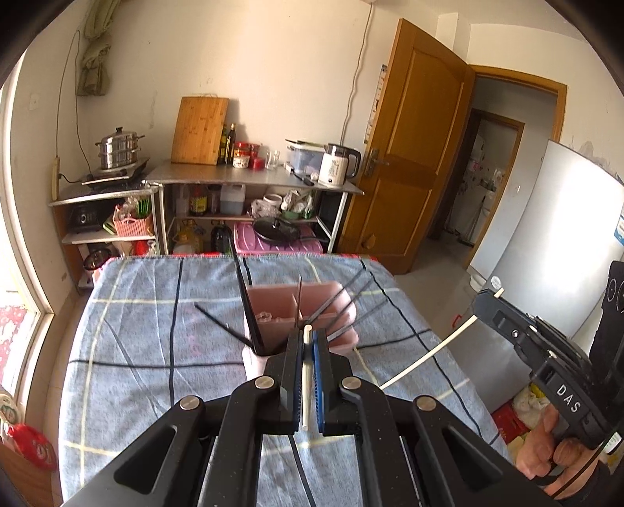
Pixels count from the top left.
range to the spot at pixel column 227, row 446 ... 2 inches.
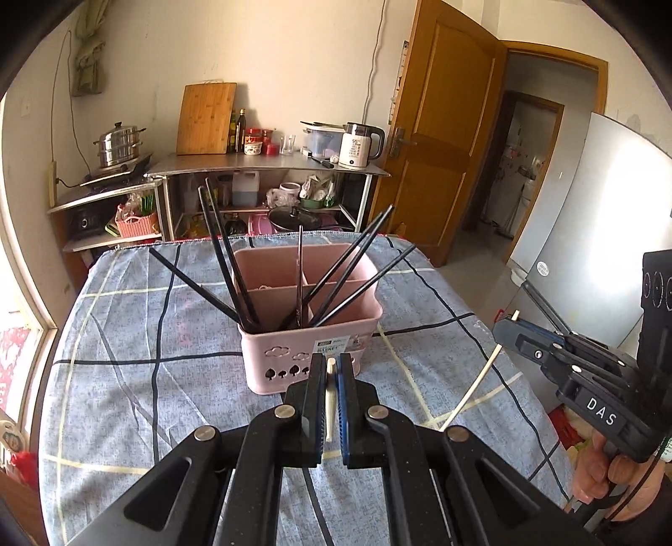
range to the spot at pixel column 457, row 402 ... 12 inches.
